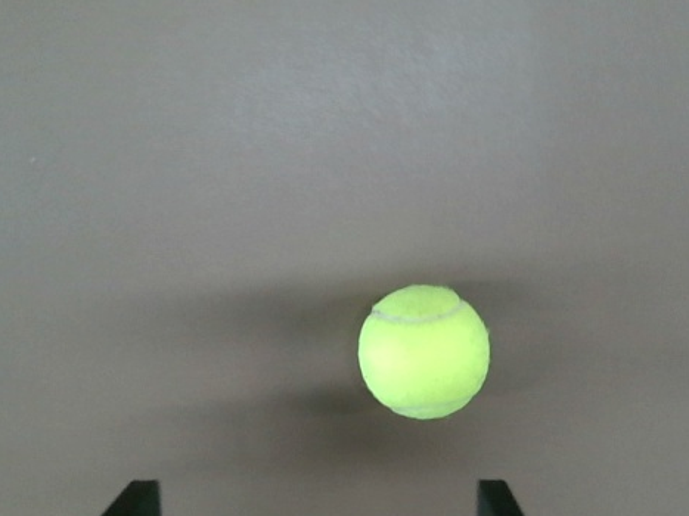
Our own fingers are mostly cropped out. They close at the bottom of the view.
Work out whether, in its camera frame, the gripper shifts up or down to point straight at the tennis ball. up
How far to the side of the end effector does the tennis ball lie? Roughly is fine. 4 centimeters right
